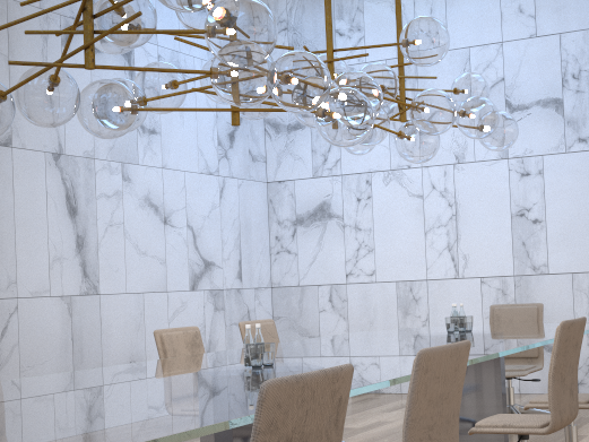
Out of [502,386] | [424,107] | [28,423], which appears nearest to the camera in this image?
[28,423]

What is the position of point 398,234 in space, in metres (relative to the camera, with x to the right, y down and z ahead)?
(1.16, 0.15, 11.15)

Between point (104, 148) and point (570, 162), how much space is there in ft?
15.3

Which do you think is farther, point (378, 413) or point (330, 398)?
point (378, 413)

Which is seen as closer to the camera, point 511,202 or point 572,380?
point 572,380

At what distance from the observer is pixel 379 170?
445 inches

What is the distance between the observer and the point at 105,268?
946 centimetres

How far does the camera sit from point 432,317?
35.8 ft

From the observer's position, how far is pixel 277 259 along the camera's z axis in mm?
11920

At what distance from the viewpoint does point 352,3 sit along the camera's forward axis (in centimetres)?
1155

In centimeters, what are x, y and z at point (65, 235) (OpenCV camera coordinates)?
(-200, 13, 903)

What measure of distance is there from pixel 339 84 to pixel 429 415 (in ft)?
6.81

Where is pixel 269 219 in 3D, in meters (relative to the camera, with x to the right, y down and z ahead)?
(-0.29, -0.01, 12.00)

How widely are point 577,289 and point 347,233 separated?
8.95 feet

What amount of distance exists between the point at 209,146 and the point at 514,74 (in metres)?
3.38

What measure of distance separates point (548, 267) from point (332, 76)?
5.09m

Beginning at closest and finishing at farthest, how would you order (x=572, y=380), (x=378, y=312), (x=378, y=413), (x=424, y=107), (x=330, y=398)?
(x=330, y=398)
(x=572, y=380)
(x=424, y=107)
(x=378, y=413)
(x=378, y=312)

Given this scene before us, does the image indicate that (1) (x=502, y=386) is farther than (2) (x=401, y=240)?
No

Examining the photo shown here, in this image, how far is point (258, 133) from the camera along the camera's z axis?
1195 cm

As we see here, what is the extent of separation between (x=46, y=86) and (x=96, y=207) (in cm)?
494

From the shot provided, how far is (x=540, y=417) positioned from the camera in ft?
17.4

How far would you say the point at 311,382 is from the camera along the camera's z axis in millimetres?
2666

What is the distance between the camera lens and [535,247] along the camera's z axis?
34.0 feet
